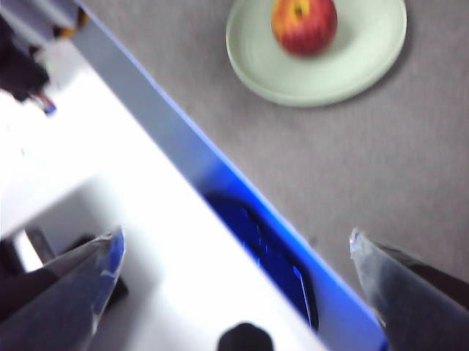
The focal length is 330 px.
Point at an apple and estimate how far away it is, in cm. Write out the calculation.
Position in the image: (303, 23)
Edge pixels: (272, 28), (336, 28)
Size in pixels = 336 - 272 = 64 px
Physical size ≈ 6.9 cm
Distance = focal length × physical size / size in pixels = 330 × 6.9 / 64 = 35.6 cm
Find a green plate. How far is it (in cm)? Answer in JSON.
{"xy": [365, 47], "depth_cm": 37.1}
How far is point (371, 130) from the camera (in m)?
0.35
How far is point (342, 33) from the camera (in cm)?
38.6
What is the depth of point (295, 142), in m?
0.36
